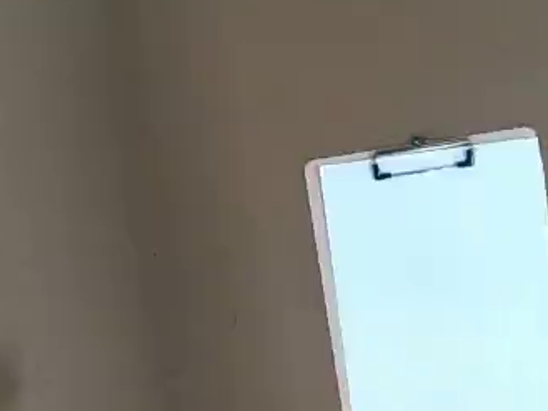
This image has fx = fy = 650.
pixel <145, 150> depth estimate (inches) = 24.7
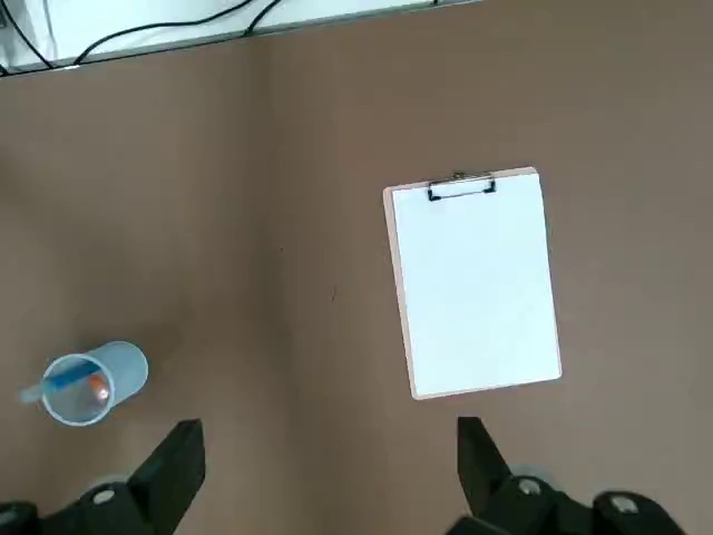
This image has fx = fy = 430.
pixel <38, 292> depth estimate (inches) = 24.4
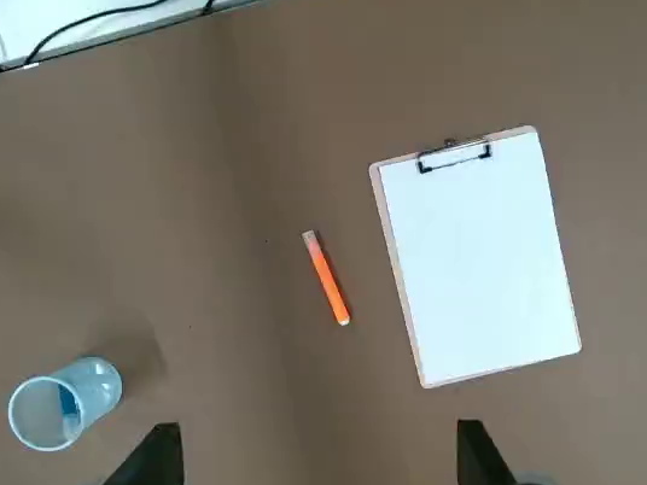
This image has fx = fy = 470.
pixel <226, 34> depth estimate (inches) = 24.7
